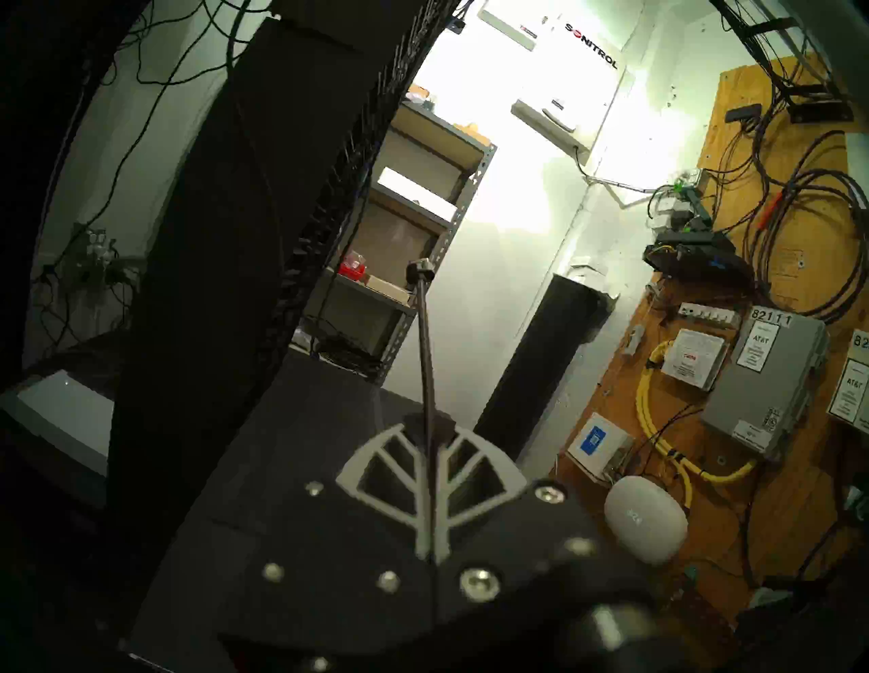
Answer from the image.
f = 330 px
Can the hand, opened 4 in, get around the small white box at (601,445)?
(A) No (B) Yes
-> (A) No
